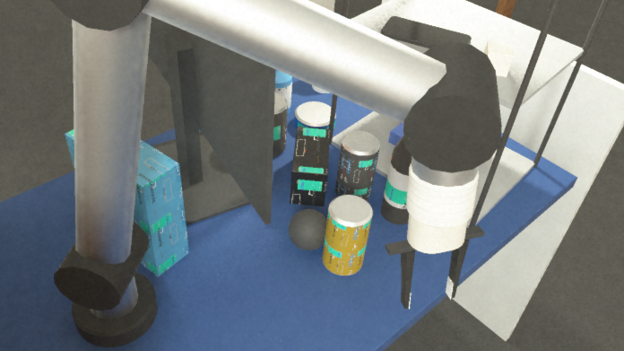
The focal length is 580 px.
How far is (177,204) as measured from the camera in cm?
84.2

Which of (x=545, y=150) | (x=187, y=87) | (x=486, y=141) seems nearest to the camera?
(x=486, y=141)

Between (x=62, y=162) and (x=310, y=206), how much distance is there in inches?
52.53

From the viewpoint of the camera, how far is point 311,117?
3.823 ft

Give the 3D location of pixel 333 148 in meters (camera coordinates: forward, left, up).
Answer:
(1.151, -0.042, 0.054)

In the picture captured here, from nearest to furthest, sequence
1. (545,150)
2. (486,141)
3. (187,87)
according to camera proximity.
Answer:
(486,141) < (187,87) < (545,150)

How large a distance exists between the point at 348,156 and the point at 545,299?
107.7cm

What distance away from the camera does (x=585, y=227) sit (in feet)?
6.469

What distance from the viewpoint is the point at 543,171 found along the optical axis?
1143 mm

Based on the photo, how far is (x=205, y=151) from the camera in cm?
110.2

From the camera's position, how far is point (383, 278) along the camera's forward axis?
0.916 meters

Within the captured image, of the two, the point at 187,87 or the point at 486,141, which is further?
the point at 187,87

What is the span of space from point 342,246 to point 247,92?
0.929ft

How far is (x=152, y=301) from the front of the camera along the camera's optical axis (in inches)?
32.12

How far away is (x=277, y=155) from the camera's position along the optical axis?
111.5cm

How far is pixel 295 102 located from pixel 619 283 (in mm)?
1242

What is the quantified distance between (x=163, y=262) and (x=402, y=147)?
0.412 meters

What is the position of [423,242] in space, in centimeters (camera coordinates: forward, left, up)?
(60.7, -11.8, -7.1)

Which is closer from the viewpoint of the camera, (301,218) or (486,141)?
(486,141)

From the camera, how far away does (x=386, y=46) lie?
499 mm

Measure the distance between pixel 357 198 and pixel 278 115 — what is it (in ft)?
0.865

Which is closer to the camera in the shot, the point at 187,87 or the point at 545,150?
the point at 187,87

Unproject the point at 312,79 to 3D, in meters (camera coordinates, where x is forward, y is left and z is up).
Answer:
(0.503, 0.000, 0.084)
